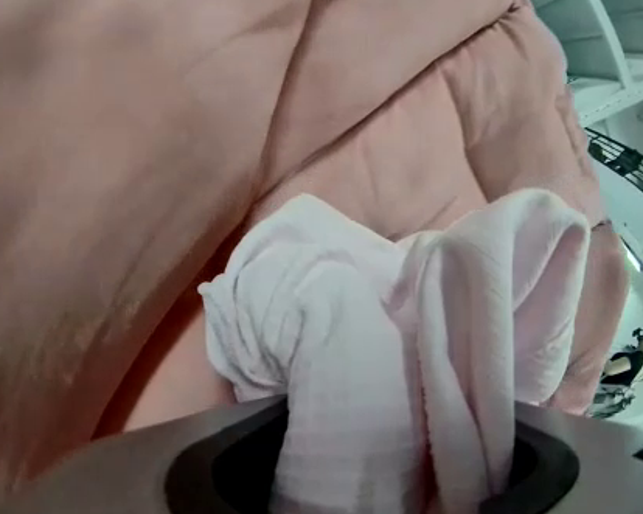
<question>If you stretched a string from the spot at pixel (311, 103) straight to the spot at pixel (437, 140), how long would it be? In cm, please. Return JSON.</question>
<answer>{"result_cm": 13.1}</answer>
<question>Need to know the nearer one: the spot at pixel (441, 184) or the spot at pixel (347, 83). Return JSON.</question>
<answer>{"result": "spot at pixel (347, 83)"}</answer>
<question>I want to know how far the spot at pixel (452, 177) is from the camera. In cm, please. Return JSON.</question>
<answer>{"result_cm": 22.4}</answer>
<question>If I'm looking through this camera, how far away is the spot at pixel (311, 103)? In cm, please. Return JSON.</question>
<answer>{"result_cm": 15.7}</answer>
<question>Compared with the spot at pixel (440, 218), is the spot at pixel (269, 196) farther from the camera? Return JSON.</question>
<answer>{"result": false}</answer>
